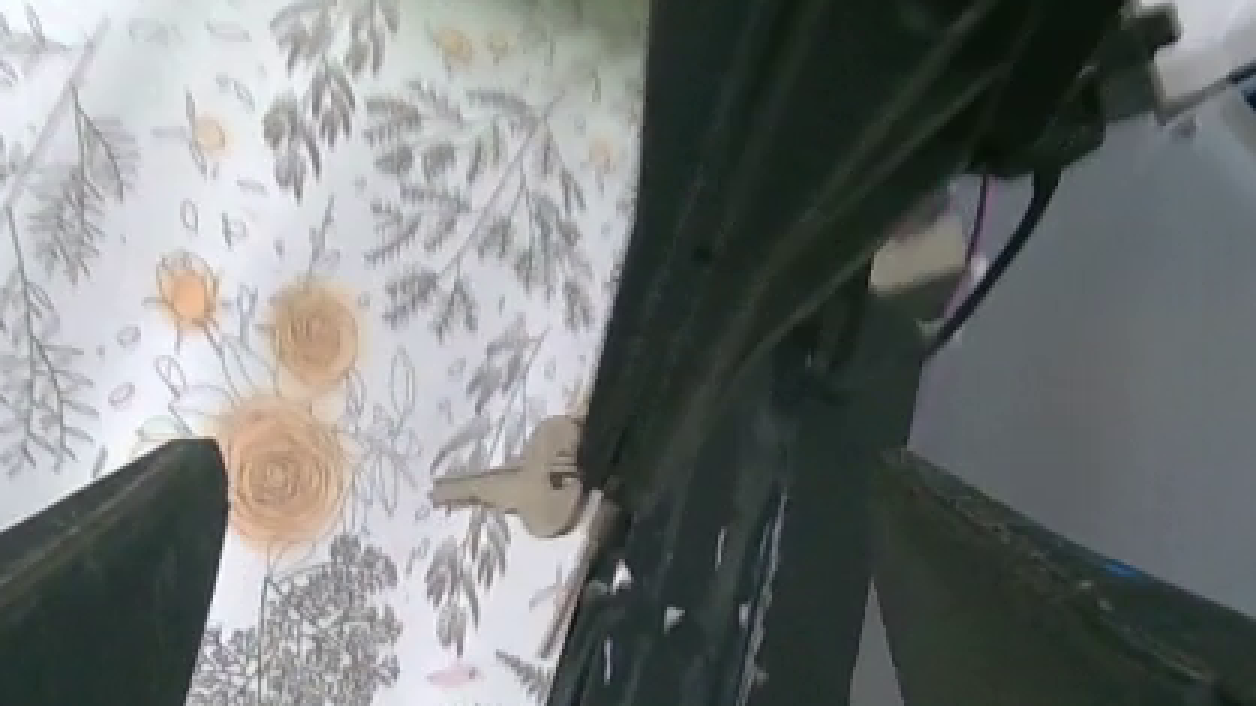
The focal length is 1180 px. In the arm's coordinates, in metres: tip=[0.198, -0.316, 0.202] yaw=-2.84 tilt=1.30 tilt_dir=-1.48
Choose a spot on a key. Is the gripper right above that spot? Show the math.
Key: pixel (539, 485)
Going straight down, the gripper lands at: (86, 606)
Offset right in the picture ≈ 0.025 m
Offset up in the picture ≈ 0.008 m
Picture right, in the arm's axes = (cos(yaw), sin(yaw)) = (cos(-2.84), sin(-2.84)) = (-0.955, -0.297)
Picture up, in the arm's axes = (-sin(yaw), cos(yaw)) = (0.297, -0.955)
Move = offset right × picture right + offset up × picture up = 0.025 × (-0.955, -0.297) + 0.008 × (0.297, -0.955) = (-0.021, -0.015) m
New position = tip + move = (0.198, -0.316) + (-0.021, -0.015) = (0.177, -0.331) m
Length of the move = √((-0.021)² + (-0.015)²) = 0.026 m
Lined up (within 0.02 m)? 0.026 ≥ 0.02, so no
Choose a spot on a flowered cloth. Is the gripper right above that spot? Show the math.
Flowered cloth: pixel (79, 109)
Going straight down, the gripper lands at: (86, 606)
Offset right in the picture ≈ -0.022 m
Offset up in the picture ≈ 0.128 m
Picture right, in the arm's axes = (cos(yaw), sin(yaw)) = (cos(-2.84), sin(-2.84)) = (-0.955, -0.297)
Picture up, in the arm's axes = (-sin(yaw), cos(yaw)) = (0.297, -0.955)
Move = offset right × picture right + offset up × picture up = -0.022 × (-0.955, -0.297) + 0.128 × (0.297, -0.955) = (0.059, -0.116) m
New position = tip + move = (0.198, -0.316) + (0.059, -0.116) = (0.257, -0.432) m
Length of the move = √(0.059² + (-0.116)²) = 0.130 m
Lined up (within 0.02 m)? 0.130 ≥ 0.02, so no
